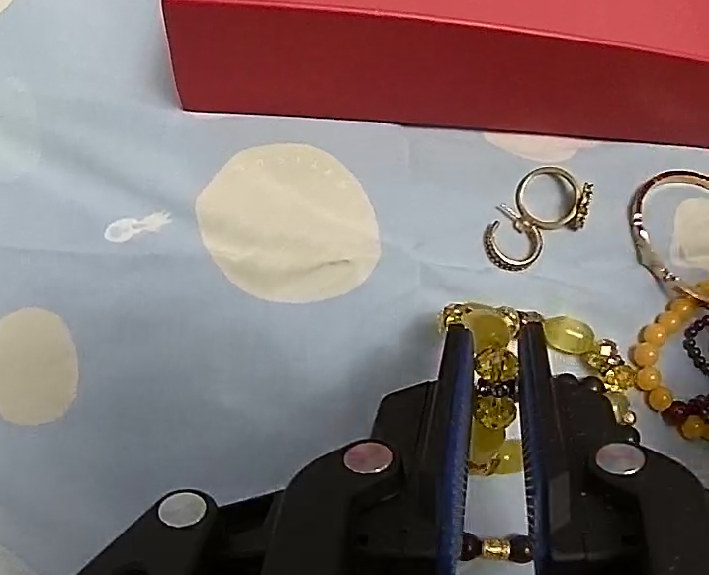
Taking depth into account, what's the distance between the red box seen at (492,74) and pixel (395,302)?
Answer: They're about 0.071 m apart.
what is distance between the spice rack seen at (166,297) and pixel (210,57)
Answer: I can't find the spice rack in this picture.
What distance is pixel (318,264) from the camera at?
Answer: Estimated at 0.173 m.
